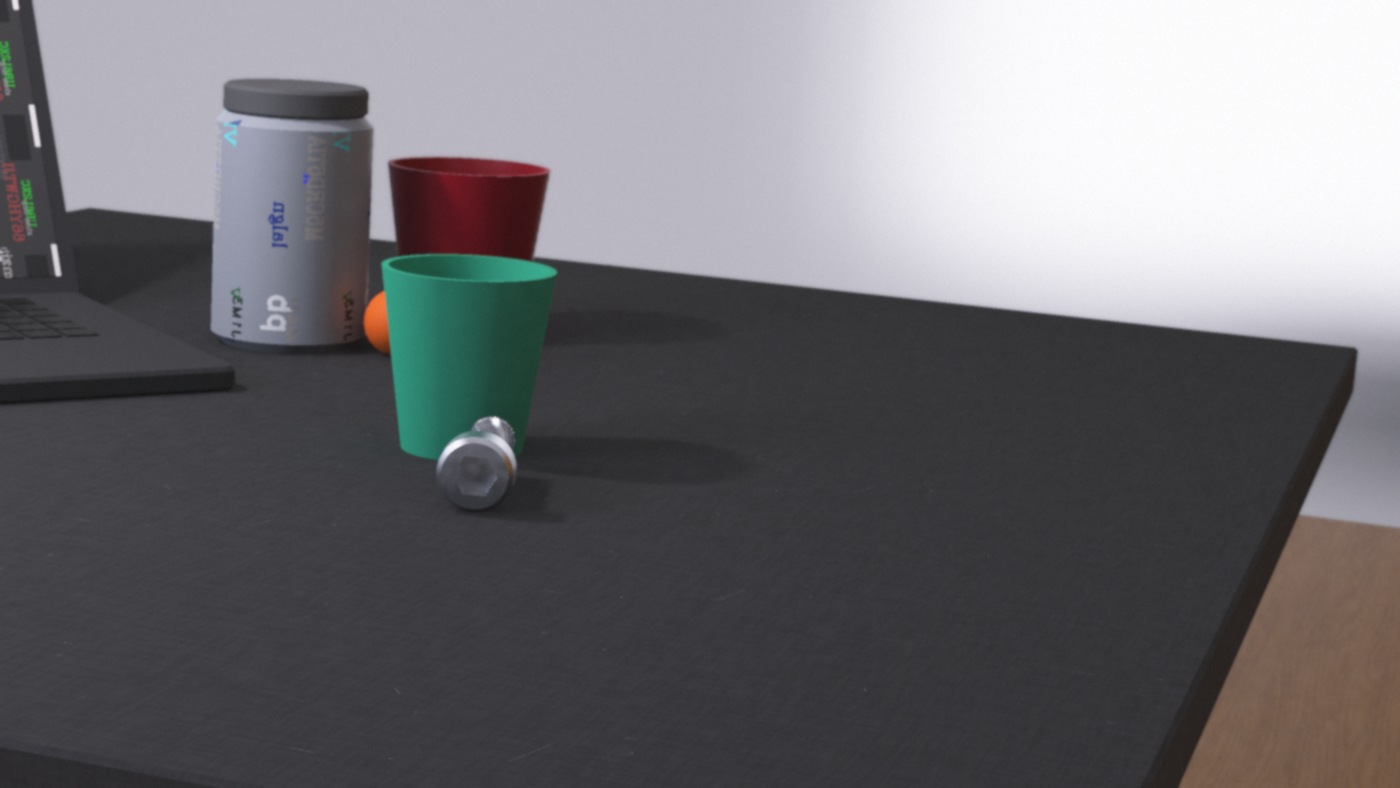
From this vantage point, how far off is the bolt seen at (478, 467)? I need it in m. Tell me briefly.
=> 1.01 m.
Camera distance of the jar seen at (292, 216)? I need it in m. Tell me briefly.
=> I'd say 1.29 m.
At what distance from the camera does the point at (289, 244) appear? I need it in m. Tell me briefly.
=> The camera is 1.29 m from the point at (289, 244).
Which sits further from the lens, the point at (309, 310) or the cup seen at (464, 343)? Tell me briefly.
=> I think the point at (309, 310).
